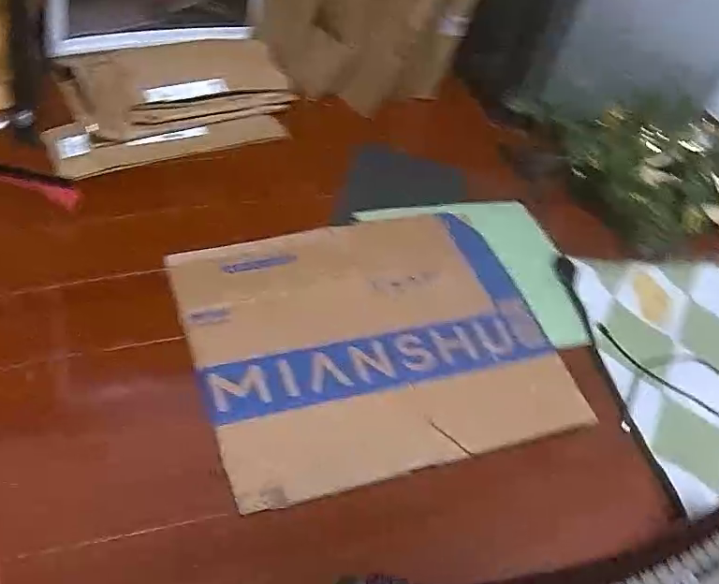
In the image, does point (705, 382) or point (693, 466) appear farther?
point (705, 382)

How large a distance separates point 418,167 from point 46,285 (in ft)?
2.129

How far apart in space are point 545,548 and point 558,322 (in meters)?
0.351

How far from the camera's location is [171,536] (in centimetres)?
67.2

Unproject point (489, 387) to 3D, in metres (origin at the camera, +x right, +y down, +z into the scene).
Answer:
(0.163, 0.119, 0.863)

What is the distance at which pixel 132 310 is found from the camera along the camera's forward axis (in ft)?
2.872

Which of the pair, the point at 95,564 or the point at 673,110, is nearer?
the point at 95,564

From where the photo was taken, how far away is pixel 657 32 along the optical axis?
1.315m

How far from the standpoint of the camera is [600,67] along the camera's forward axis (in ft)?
4.436

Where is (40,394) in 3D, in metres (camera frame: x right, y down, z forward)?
(-0.379, 0.108, 0.761)

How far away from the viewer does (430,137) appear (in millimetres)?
1299

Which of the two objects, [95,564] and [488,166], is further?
[488,166]

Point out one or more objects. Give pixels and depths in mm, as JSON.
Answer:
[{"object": "flattened MIANSHU cardboard", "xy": [378, 360], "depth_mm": 866}]

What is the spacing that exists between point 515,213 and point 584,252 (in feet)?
0.433

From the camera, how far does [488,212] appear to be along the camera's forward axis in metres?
1.128

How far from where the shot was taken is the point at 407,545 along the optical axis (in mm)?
708

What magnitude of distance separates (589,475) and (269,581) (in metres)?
0.416

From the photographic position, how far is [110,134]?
1.121 m
